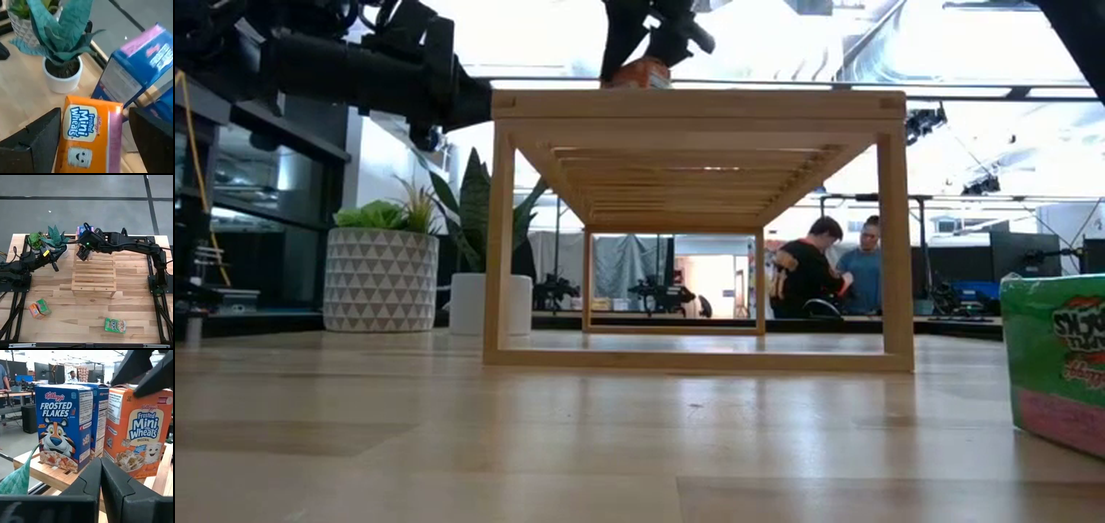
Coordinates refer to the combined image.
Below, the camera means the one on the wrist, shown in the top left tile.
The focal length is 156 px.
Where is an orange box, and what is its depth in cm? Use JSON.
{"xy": [91, 130], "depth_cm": 9.3}
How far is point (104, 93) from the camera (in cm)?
17.3
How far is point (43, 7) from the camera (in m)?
0.302
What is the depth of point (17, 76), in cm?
42.7
